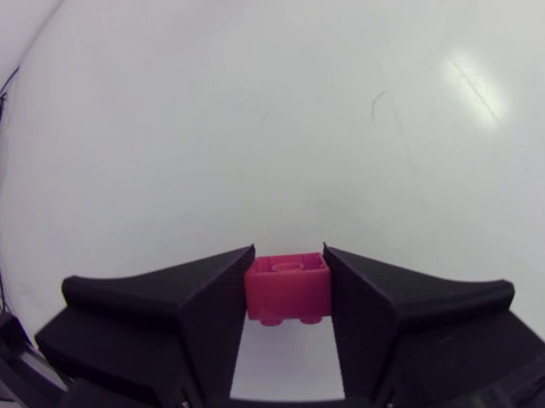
The actual distance between the pink duplo brick at (288, 291) and the spot at pixel (83, 230) is close to 200 millimeters.
Along the camera's viewing axis, the pink duplo brick at (288, 291) is 89 millimeters out.
Of the spot at pixel (335, 66) and the spot at pixel (83, 230), the camera is farther from the spot at pixel (83, 230).
The spot at pixel (489, 90) lies at roughly 105 millimeters from the camera.
The distance of the spot at pixel (234, 143) from the spot at pixel (315, 130) is about 47 millimeters.
The range from the camera to the spot at pixel (450, 258) is 115 millimeters.
The depth of the spot at pixel (234, 143) is 146 millimeters.
